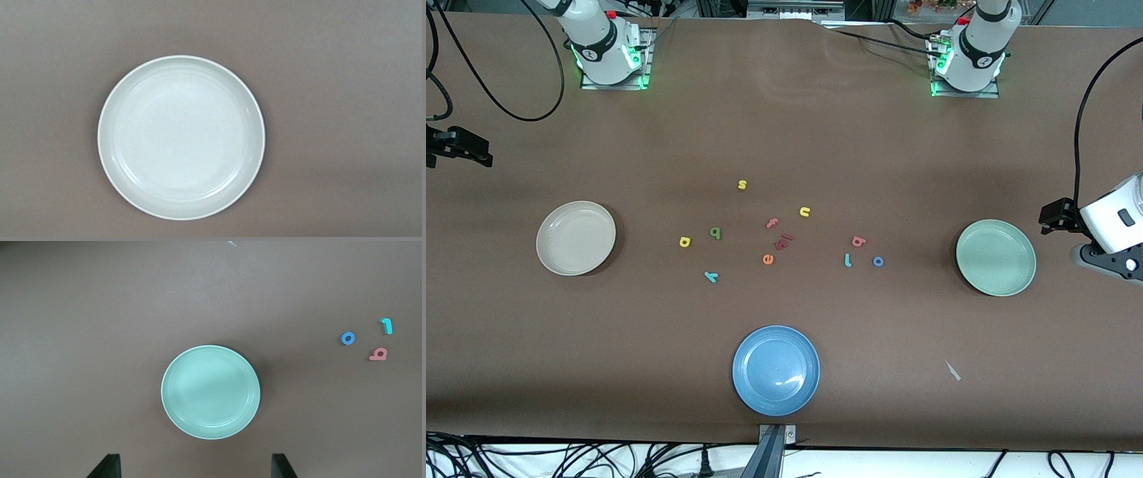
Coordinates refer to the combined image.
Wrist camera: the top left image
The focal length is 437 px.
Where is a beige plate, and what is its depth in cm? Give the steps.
Position in the image: (181, 137)
Edges: (97, 138), (266, 138)
Apparent size = 266 - 97 = 169 px
True size ≈ 20.1 cm
Distance from the camera = focal length · true size / apparent size = 437 · 20.1 / 169 = 52.0 cm
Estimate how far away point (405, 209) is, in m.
0.561
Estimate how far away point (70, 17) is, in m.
0.504
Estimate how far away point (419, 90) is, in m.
0.524
